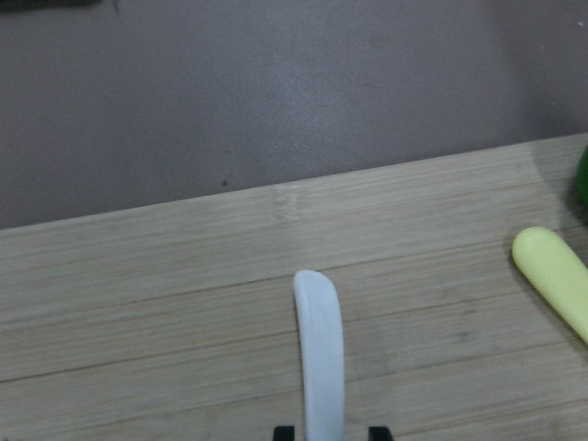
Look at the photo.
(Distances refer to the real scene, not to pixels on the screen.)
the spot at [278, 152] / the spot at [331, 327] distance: 4 inches.
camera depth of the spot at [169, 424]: 6 inches.
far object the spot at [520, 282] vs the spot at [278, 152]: The spot at [278, 152].
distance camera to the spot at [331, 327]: 6 inches.
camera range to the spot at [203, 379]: 7 inches.
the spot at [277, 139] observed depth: 8 inches.
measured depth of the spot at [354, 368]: 7 inches.
